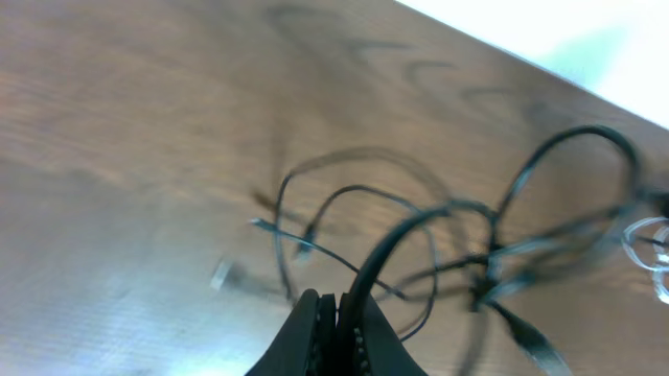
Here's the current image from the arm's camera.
The estimated depth of point [590, 61] from the camera is 22.0 inches.
Point [641, 357] appears at a camera distance of 23.9 inches.
The distance from the camera to point [465, 240] is 19.6 inches.
Judging by eye, point [536, 222] is 21.6 inches from the camera.
The camera sees point [194, 38] at a depth of 15.5 inches.
When point [398, 331] and point [591, 50] are compared by camera distance, the farther is point [591, 50].
From point [590, 61] to point [591, 50] it is 1.2 inches.
The 3D distance between point [194, 38] and point [641, 357] comes to 35.0 inches.
